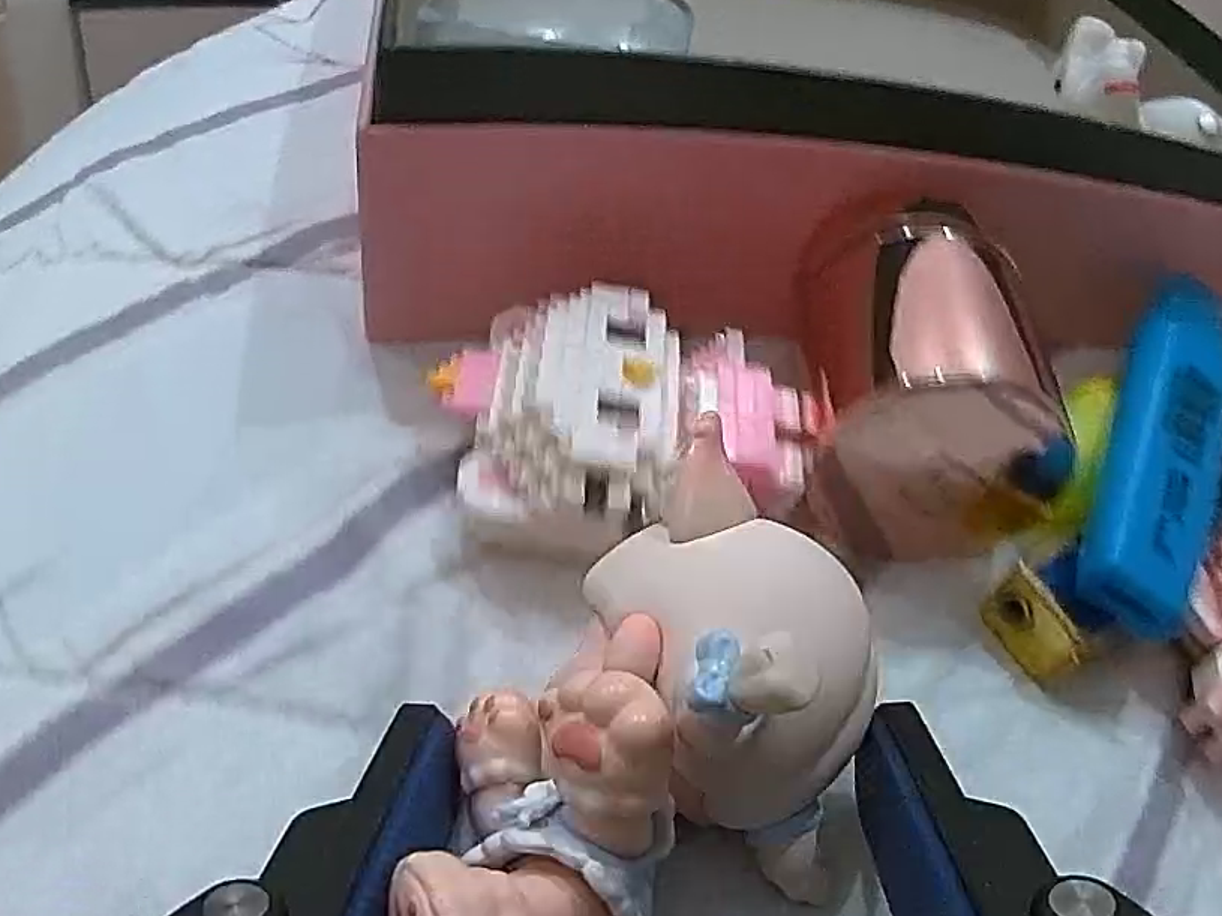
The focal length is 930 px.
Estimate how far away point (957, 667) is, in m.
0.144
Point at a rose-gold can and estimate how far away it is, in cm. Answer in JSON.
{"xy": [924, 350], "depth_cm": 14.0}
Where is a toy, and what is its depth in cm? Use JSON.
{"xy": [582, 390], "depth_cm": 13.6}
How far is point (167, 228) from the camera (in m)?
0.178
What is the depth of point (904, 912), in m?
0.093
